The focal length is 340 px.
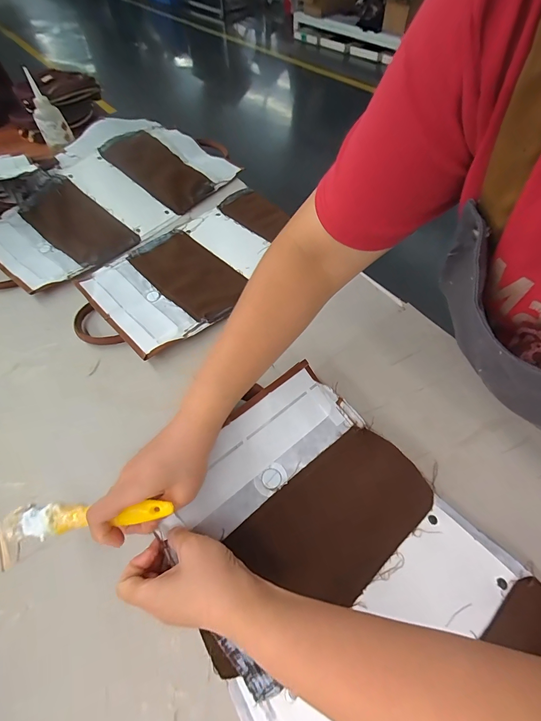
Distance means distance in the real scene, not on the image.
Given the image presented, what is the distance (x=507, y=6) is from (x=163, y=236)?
0.594 metres

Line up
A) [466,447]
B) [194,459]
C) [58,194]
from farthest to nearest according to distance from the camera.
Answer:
[58,194]
[466,447]
[194,459]

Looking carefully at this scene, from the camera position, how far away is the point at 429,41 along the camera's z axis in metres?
0.176

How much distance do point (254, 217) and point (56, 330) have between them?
1.338 ft

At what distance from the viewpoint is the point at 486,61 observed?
16.2cm

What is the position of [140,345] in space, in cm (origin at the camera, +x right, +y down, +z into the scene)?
(-18.7, -2.1, 48.6)

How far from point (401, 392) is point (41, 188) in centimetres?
78.7

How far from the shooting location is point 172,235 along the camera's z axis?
650mm

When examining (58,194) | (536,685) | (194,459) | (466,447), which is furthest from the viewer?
(58,194)

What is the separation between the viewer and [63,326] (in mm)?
535

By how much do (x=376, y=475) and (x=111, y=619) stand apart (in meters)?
0.297

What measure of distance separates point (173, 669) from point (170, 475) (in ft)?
0.580

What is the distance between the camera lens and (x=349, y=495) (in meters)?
0.361

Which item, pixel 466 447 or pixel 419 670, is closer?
pixel 419 670

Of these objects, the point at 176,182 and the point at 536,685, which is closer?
the point at 536,685

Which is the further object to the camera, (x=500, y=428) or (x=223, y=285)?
(x=223, y=285)

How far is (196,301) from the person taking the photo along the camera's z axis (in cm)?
53.7

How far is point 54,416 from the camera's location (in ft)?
1.452

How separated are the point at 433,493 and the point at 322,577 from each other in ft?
0.485

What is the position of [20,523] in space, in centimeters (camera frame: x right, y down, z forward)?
(-21.7, 14.1, 29.2)

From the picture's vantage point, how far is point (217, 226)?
0.659 metres

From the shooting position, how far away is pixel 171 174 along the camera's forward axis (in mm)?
708

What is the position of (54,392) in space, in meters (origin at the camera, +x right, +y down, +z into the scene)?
(-0.298, 0.045, 0.464)
